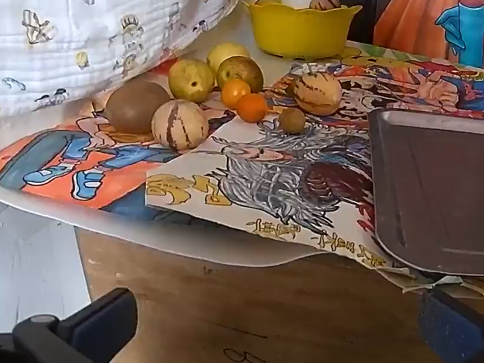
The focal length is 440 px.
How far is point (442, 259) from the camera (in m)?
0.257
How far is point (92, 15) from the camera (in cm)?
36.4
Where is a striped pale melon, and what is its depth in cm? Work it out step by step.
Position in the image: (179, 123)
Edges: (155, 137), (203, 113)
Size in the image = sqrt((203 - 155)^2 + (137 - 113)^2) = 54 px
Physical size: about 4.6 cm
Depth = focal length * physical size / size in the image = 440 * 4.6 / 54 = 37.5 cm
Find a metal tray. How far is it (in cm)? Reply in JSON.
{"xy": [475, 198], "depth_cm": 33.2}
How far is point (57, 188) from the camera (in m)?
0.291
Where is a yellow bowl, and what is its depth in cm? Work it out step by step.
Position in the image: (285, 32)
Edges: (253, 28), (348, 32)
Size in the image = sqrt((348 - 253)^2 + (32 - 28)^2) = 95 px
Physical size: about 16.7 cm
Depth = focal length * physical size / size in the image = 440 * 16.7 / 95 = 77.3 cm
